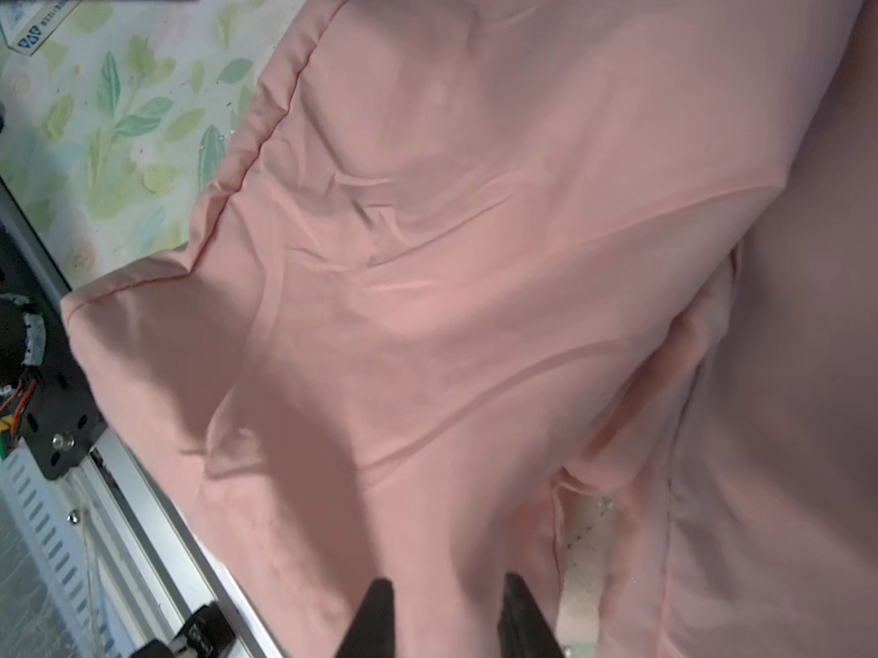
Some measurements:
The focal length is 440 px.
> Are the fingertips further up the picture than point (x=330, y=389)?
no
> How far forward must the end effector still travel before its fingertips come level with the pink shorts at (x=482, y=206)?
roughly 129 millimeters
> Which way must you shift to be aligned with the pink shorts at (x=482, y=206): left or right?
right
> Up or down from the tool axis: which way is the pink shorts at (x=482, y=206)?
up
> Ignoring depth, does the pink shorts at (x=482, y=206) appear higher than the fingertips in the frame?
yes
